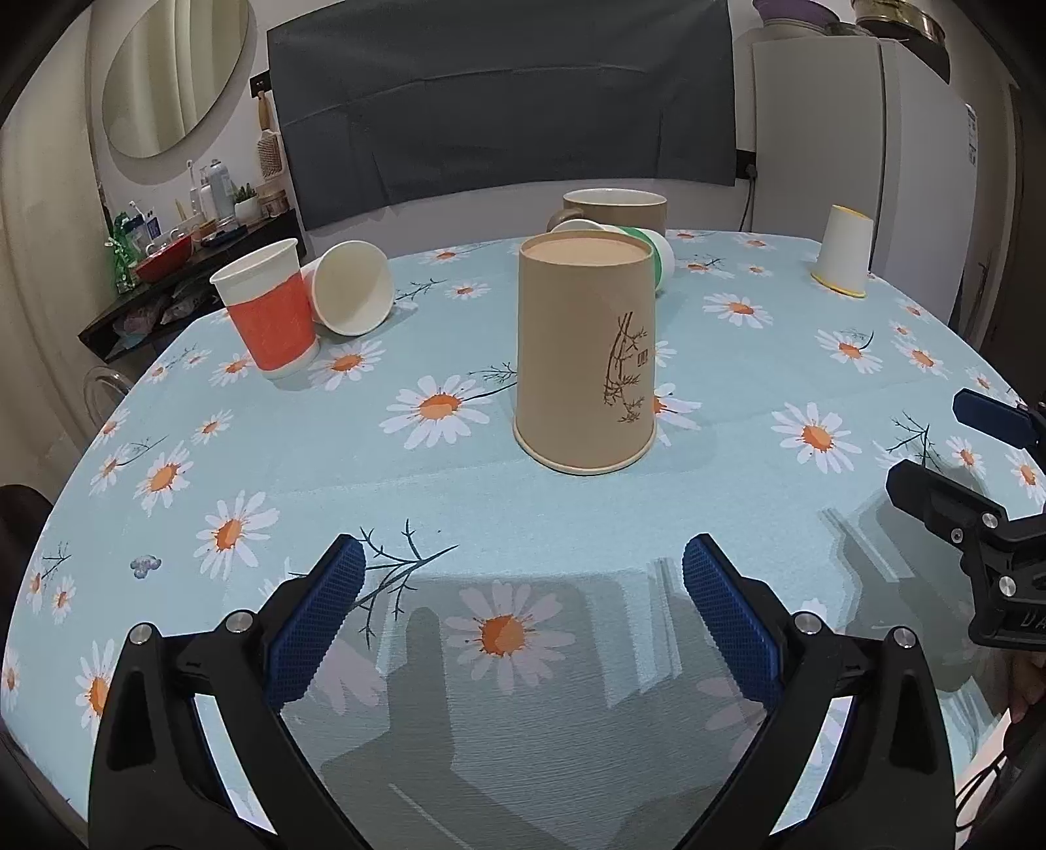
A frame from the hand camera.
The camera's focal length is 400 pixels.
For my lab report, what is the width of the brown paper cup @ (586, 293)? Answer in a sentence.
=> The brown paper cup @ (586, 293) is roughly 53 mm across.
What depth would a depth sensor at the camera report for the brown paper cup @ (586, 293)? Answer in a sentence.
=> The distance between the camera and the brown paper cup @ (586, 293) comes out to 128 mm.
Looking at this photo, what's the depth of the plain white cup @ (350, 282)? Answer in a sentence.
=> The plain white cup @ (350, 282) has a depth from the camera of 282 mm.
